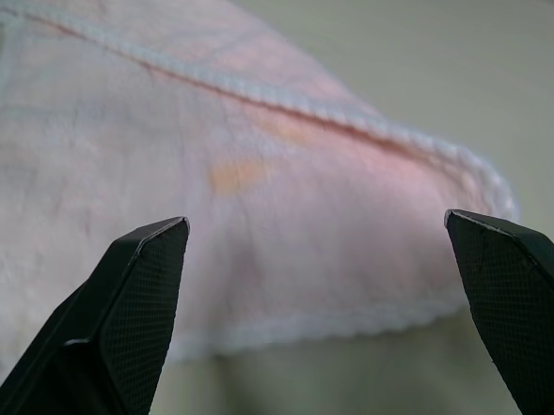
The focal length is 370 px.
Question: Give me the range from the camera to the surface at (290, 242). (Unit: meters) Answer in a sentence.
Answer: In camera coordinates, the surface at (290, 242) has a depth of 0.147 meters.

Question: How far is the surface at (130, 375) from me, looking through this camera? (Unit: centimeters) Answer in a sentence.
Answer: In this image, the depth of the surface at (130, 375) is roughly 6.5 centimeters.

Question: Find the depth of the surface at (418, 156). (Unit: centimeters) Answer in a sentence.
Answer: From where the picture was taken, the surface at (418, 156) is about 18.3 centimeters away.

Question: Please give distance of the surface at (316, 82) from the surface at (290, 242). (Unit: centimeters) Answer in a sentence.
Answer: In the real scene, the surface at (316, 82) and the surface at (290, 242) are separated by 12.1 centimeters, point to point.

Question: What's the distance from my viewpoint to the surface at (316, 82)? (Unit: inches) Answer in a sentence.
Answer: The depth of the surface at (316, 82) is 8.9 inches.

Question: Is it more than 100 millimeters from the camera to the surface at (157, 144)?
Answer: yes

